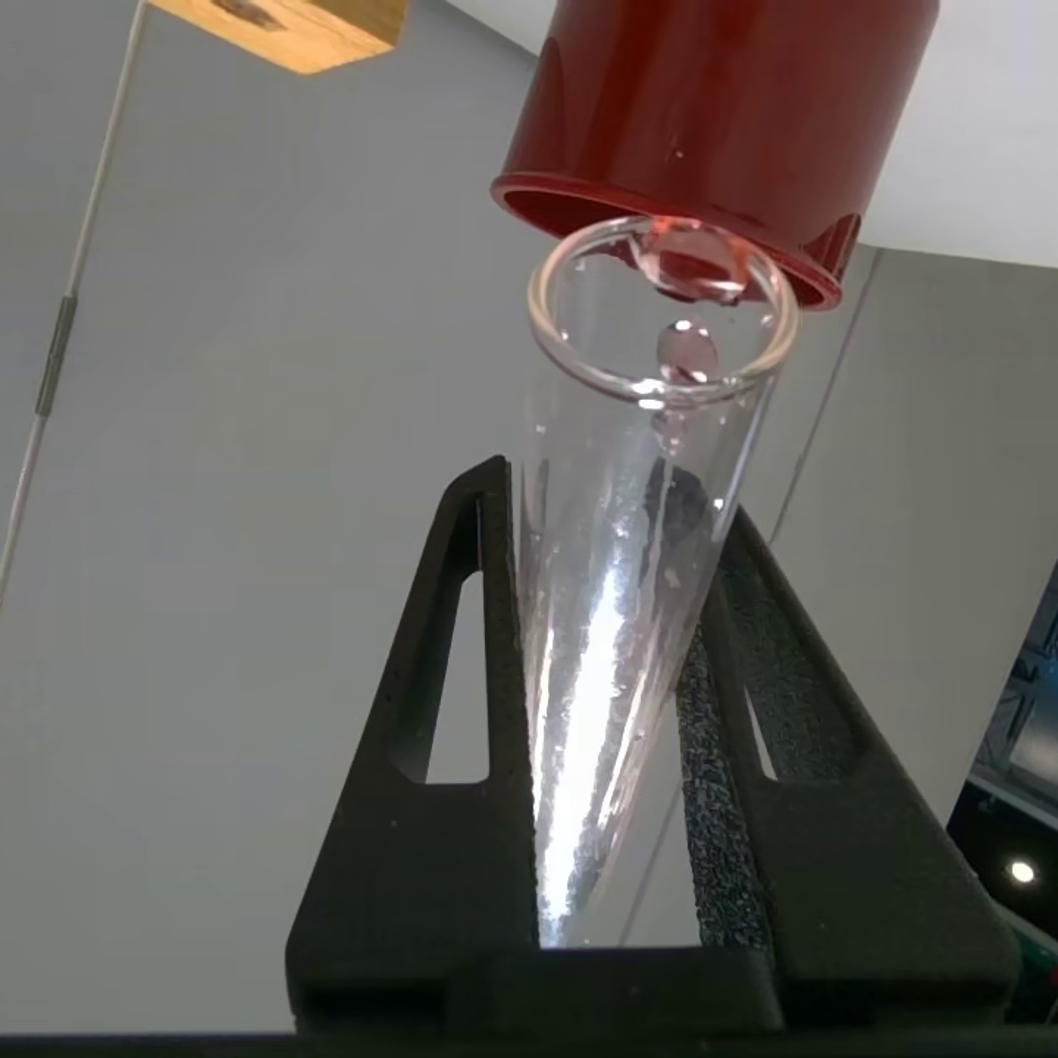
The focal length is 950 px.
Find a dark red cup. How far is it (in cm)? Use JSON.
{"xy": [711, 105], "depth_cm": 17.6}
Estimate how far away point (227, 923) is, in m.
0.465
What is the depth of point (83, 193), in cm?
32.7
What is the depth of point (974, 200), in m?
0.395
